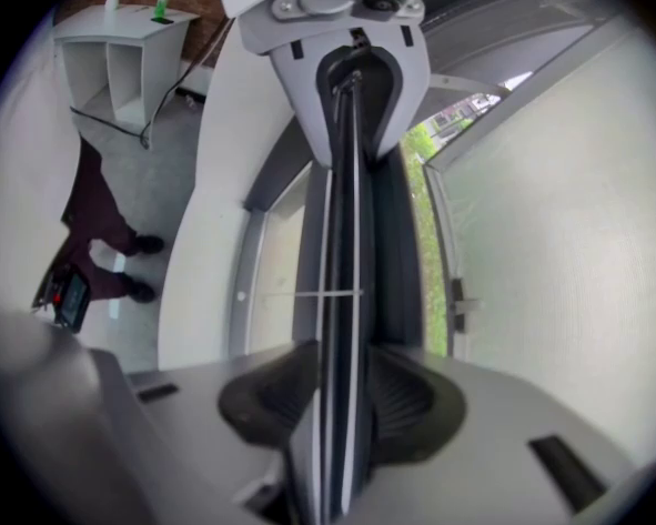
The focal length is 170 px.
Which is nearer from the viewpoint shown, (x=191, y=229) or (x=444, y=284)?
(x=444, y=284)

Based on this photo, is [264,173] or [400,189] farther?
[264,173]

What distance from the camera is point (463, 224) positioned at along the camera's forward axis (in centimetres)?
32.0

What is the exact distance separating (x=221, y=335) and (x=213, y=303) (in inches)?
5.94

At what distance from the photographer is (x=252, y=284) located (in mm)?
758

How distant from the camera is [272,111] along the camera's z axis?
35.5cm

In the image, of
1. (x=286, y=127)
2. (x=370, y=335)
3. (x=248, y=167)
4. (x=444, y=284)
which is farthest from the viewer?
(x=248, y=167)

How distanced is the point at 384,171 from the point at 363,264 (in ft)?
0.288

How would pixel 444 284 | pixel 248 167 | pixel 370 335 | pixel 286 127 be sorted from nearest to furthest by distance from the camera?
pixel 370 335 → pixel 444 284 → pixel 286 127 → pixel 248 167

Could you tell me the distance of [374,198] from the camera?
135 millimetres

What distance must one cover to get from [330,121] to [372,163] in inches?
2.30

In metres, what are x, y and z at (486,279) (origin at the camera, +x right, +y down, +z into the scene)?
(0.318, 0.035, 0.254)

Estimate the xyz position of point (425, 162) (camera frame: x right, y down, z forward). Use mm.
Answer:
(281, -293, 396)

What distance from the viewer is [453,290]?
29.7cm

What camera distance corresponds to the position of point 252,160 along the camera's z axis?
53.6cm

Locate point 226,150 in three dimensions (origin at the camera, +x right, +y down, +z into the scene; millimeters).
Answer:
(-367, -398, 485)

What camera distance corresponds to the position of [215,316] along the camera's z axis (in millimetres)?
670

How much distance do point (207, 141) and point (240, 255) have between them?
529mm

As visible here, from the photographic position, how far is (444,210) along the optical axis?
357 millimetres

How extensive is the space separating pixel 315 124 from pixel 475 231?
0.390m

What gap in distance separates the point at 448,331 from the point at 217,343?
863 mm

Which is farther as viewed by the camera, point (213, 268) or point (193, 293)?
point (213, 268)

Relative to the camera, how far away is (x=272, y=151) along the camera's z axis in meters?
0.486
